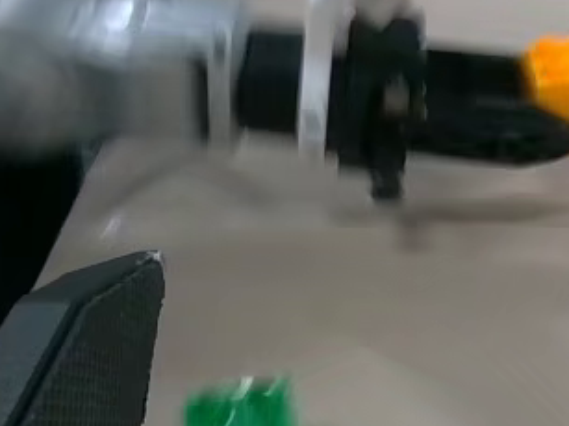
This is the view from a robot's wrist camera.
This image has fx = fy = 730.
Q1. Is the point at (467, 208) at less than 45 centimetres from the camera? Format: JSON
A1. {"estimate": true}

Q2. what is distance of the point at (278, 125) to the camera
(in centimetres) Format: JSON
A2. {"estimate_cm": 28.7}

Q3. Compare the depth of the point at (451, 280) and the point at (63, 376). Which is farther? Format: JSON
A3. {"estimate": "point at (451, 280)"}

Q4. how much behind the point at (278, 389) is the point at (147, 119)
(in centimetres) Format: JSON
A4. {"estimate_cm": 10.0}

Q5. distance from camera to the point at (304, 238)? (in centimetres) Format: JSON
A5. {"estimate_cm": 30.7}

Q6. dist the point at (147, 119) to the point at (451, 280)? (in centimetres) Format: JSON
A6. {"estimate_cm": 13.5}

